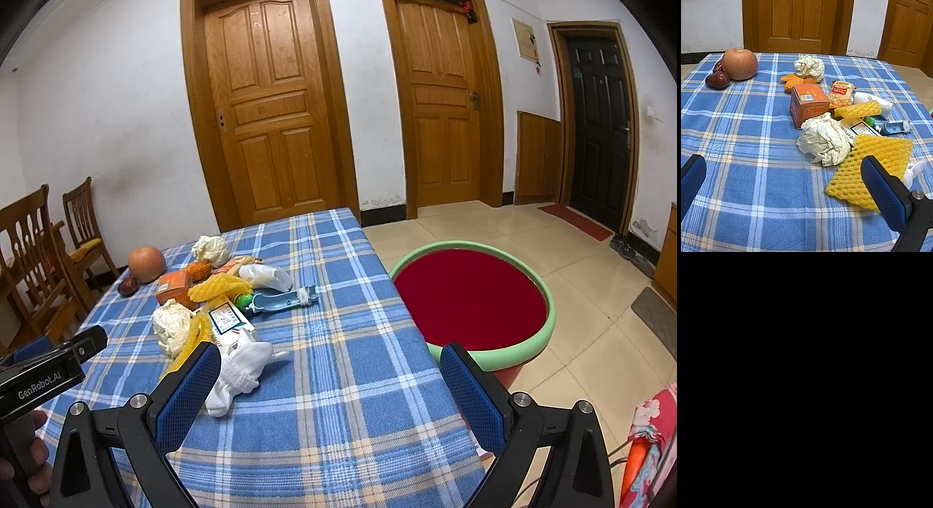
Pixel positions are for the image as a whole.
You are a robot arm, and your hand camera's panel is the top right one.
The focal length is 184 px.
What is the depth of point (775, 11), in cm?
164.9
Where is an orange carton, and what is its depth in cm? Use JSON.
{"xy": [808, 106], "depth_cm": 24.2}
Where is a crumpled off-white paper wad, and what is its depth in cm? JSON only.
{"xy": [824, 138], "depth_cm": 20.4}
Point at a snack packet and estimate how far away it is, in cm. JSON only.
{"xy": [842, 92], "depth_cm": 30.4}
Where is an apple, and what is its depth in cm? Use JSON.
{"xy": [739, 64], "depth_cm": 34.7}
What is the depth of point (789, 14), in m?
1.661
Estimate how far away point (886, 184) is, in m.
0.073
